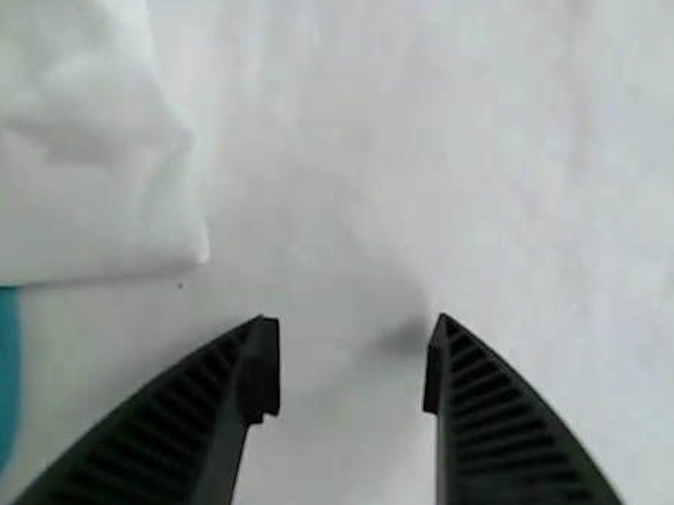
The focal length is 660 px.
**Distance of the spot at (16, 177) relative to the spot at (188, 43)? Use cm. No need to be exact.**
4 cm

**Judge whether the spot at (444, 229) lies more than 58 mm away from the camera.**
yes

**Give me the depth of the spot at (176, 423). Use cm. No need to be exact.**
10 cm

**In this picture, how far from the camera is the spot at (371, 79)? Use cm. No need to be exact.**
12 cm

